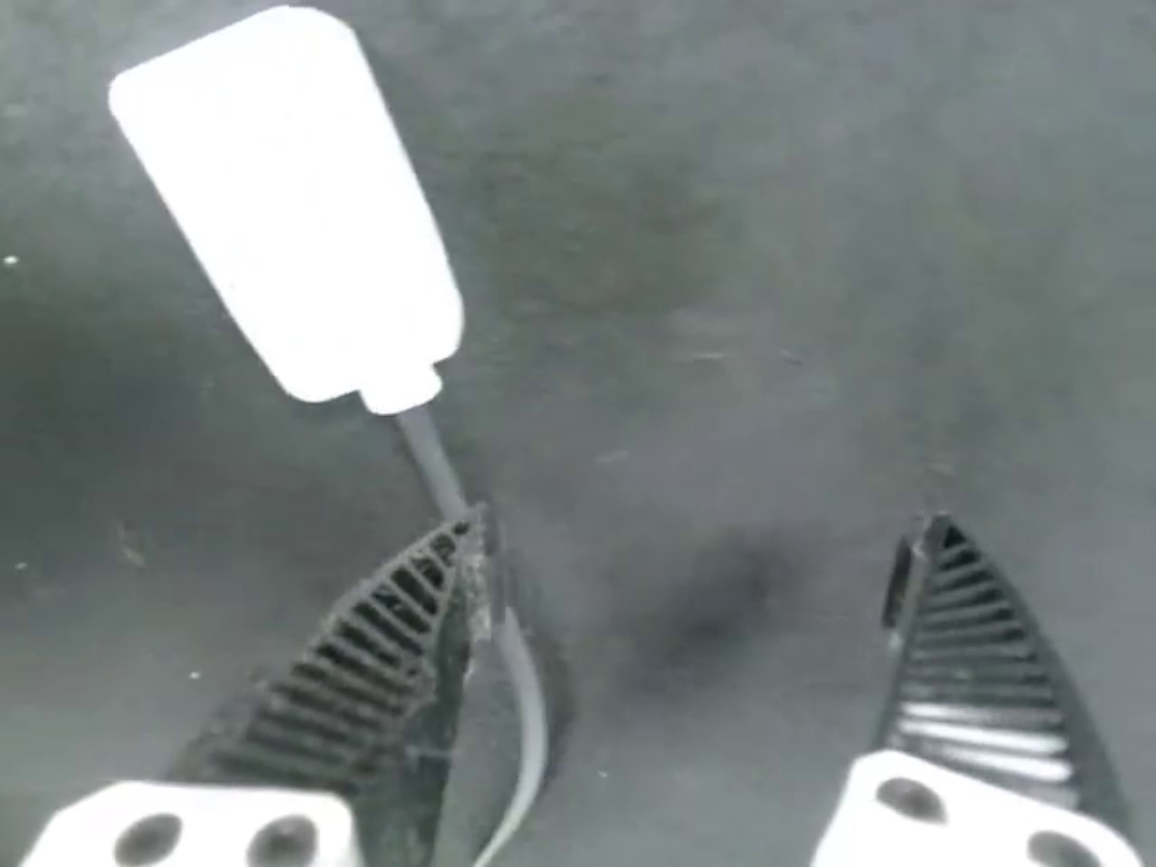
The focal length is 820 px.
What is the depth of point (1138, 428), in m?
0.156
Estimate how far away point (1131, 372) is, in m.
0.151
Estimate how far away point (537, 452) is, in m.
0.153
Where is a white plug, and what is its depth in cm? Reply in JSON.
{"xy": [289, 199], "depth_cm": 13.3}
